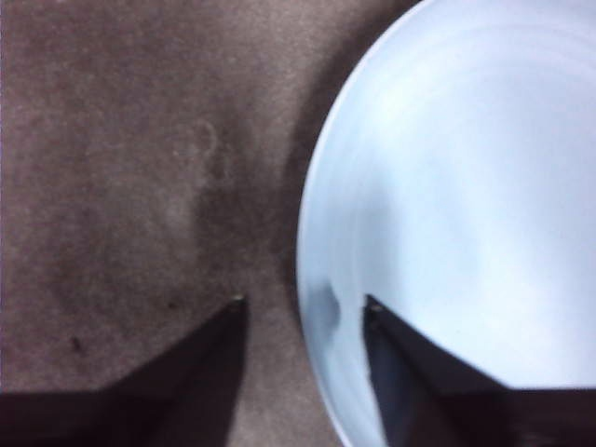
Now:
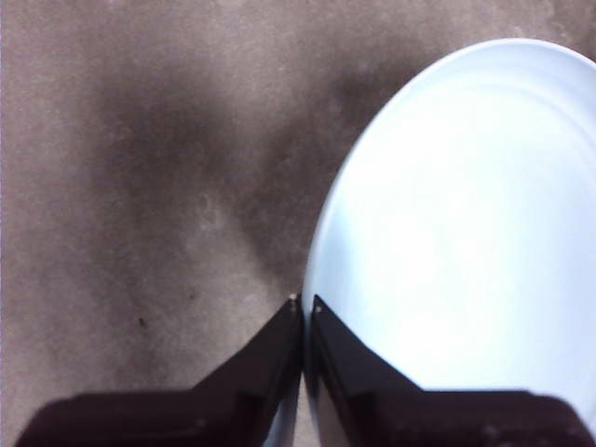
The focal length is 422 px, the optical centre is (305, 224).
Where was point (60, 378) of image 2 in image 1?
out of view
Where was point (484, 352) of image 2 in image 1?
out of view
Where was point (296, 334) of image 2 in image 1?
on the gripper
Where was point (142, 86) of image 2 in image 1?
out of view
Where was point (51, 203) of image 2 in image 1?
out of view
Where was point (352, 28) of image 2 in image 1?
out of view
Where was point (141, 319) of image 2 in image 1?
[77, 340]
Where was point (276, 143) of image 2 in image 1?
[340, 47]
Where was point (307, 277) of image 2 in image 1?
moved
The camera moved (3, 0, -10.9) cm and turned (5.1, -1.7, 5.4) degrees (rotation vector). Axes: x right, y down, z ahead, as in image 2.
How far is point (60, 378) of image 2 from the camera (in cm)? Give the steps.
In image 1: out of view, so can't triangulate
Estimated depth ≈ 22.3 cm
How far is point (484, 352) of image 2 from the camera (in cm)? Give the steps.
In image 1: out of view, so can't triangulate
Estimated depth ≈ 19.6 cm
